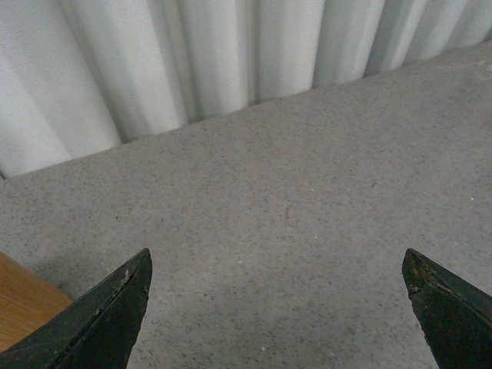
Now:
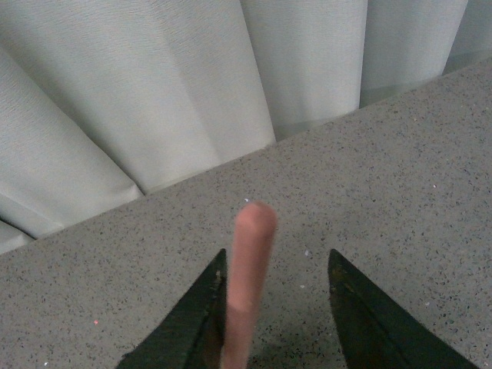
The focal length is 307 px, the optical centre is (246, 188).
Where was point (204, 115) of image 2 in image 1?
[51, 117]
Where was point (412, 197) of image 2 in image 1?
[195, 182]
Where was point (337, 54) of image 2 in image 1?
[155, 87]
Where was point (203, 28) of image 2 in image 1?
[40, 57]
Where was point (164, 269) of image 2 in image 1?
[5, 228]
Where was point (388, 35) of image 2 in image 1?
[203, 80]
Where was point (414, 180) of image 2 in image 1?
[200, 172]
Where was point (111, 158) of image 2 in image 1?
out of view
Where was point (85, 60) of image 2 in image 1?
out of view
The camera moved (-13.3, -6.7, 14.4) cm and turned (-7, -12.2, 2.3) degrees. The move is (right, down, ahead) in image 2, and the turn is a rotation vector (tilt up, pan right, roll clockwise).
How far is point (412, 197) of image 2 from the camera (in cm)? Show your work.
Same point in image 1: (195, 182)
Lens distortion: small
With the camera's turn undone = (195, 182) rotated by (7, 12.2, -2.3) degrees = (260, 145)
Parallax in x = 260 − 412 = -152 px
Pixels from centre = 260 − 246 = 14 px
Depth = (focal length × move right − pixels from centre × move ahead) / parallax = (307 × (-13.3) − 14 × 14.4) / (-152) = (-4083.1 − 201.6) / (-152) = -4284.7 / (-152) = 28.2 cm
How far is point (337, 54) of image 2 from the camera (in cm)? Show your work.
Same point in image 1: (155, 87)
Lens distortion: small
With the camera's turn undone = (155, 87) rotated by (7, 12.2, -2.3) degrees = (216, 51)
Parallax in x = 216 − 337 = -121 px
Pixels from centre = 216 − 246 = -30 px
Depth = (focal length × move right − pixels from centre × move ahead) / parallax = (307 × (-13.3) − (-30) × 14.4) / (-121) = (-4083.1 − (-432)) / (-121) = -3651.1 / (-121) = 30.2 cm
